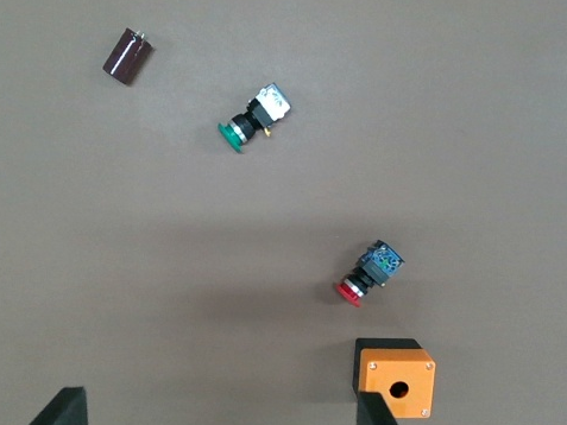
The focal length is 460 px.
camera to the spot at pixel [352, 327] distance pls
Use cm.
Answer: Roughly 57.2cm.
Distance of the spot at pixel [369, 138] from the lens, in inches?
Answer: Maybe 21.2in.
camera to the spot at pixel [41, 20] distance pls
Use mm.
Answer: It's 495mm away.
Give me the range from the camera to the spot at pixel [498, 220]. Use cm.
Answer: It's roughly 56.2cm from the lens.
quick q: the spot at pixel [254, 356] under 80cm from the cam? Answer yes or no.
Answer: Yes
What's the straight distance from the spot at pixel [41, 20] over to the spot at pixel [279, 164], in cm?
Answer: approx 30.7cm
